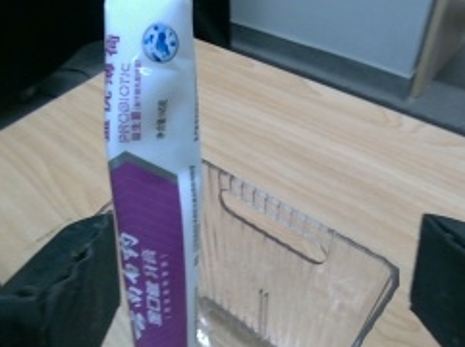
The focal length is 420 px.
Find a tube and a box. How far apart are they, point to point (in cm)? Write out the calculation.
Tube: at (151, 220), depth ≈ 16.6 cm
Box: at (305, 299), depth ≈ 18.6 cm
Difference across the image ≈ 7.4 cm
Depth difference = 18.6 - 16.6 = 2.0 cm
Total distance = √(difference across the image² + depth difference²) = √(7.4² + 2.0²) = 7.7 cm
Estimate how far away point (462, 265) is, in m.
0.079
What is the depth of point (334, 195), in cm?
31.6
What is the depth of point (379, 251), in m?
0.281
